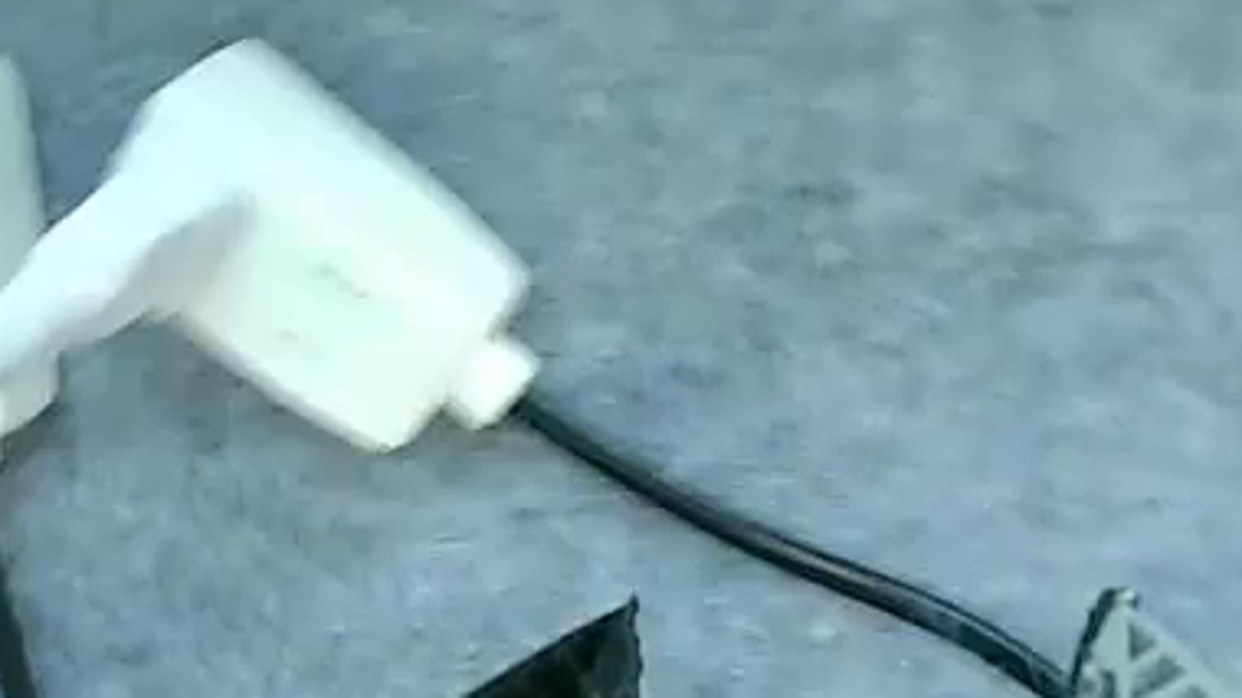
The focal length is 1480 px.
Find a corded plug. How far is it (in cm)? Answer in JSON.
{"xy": [263, 224], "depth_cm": 17.8}
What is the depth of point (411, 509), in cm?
21.1
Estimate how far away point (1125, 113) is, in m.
0.19
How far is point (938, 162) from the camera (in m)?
0.19
